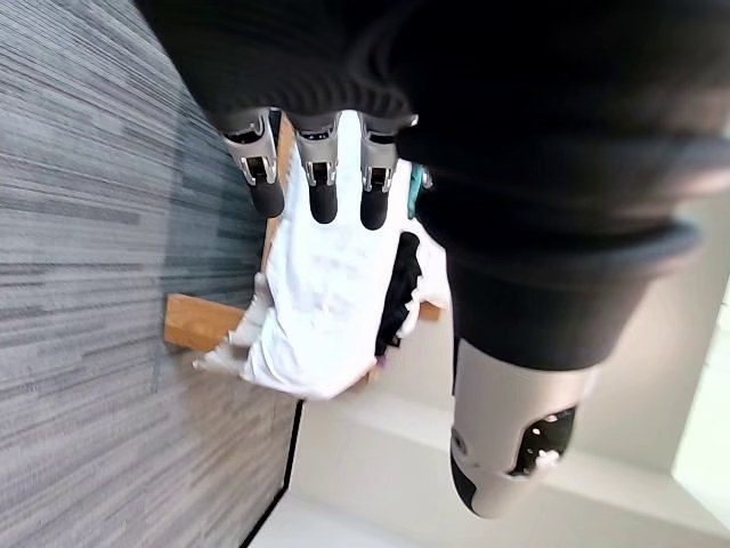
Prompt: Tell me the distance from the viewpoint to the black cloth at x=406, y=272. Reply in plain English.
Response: The scene depth at the black cloth at x=406, y=272 is 0.919 m.

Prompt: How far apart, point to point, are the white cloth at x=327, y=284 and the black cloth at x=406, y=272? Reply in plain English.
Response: Going straight from the white cloth at x=327, y=284 to the black cloth at x=406, y=272 covers 0.218 m.

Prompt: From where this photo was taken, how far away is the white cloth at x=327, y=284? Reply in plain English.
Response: The white cloth at x=327, y=284 sits 0.818 m from the camera.

